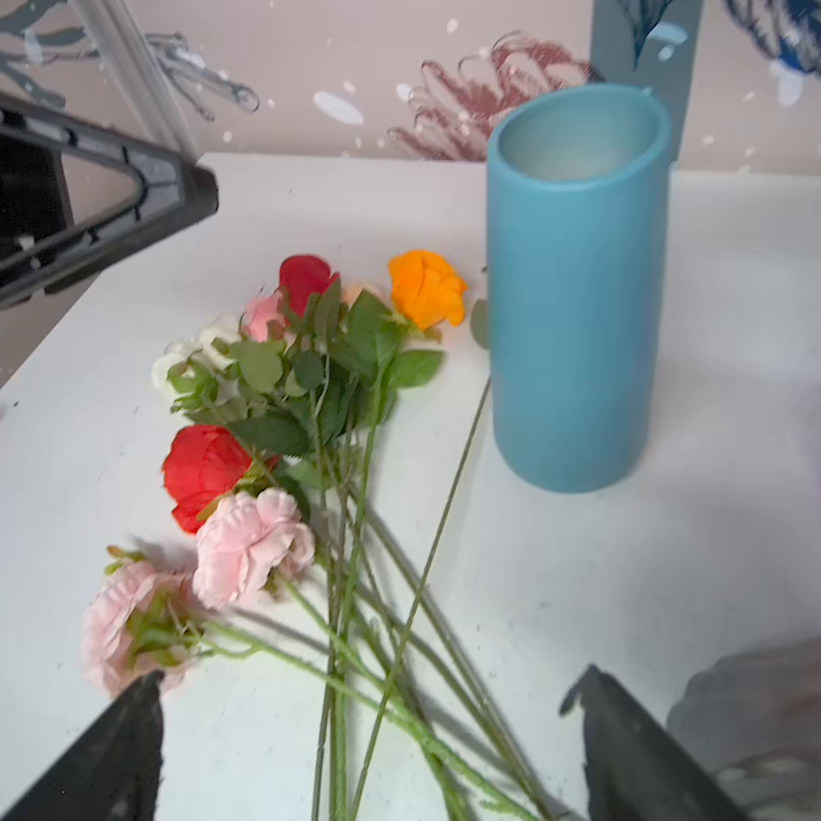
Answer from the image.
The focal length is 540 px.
With x increasing rightward in the image, would sorting the list [the orange rose at (427, 284), the teal cylinder vase] by descending x leave it unchanged?
no
Would a robot that believes the orange rose at (427, 284) is further left than the pink peony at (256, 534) in this view be mistaken?
yes
If the camera photo were rotated 180 degrees, which side of the teal cylinder vase would the red rose at (208, 461) appear on: left or right?
right
If air were blown at the pink peony from the outside inward toward the photo's middle, which way would the pink peony be pushed, left or right?
right
Which would a lidar pulse from the camera bounce back from later: the teal cylinder vase or the orange rose at (427, 284)?
the orange rose
Consider two claims. First: the orange rose at (427, 284) is farther from the lens than the teal cylinder vase. Second: the teal cylinder vase is farther from the lens than the orange rose at (427, 284). Which one is correct, the second claim or the first claim?
the first claim
